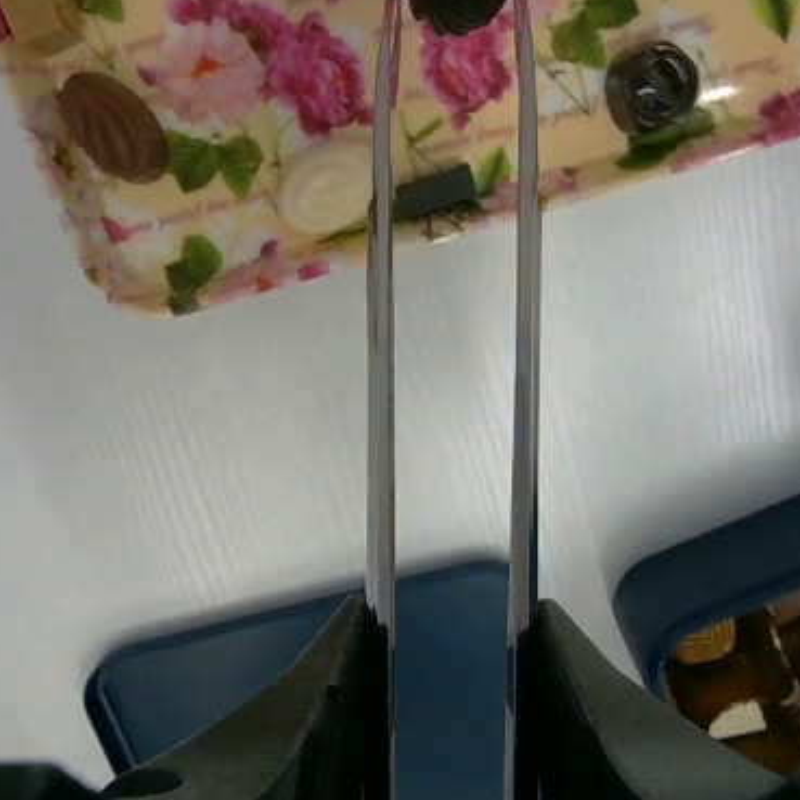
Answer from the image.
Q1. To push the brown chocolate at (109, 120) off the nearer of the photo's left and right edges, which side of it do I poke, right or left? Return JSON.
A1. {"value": "right"}

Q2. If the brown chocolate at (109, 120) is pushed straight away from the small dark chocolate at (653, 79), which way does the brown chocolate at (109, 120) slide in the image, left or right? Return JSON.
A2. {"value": "left"}

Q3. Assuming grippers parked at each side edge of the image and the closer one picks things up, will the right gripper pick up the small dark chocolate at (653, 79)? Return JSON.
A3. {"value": "yes"}

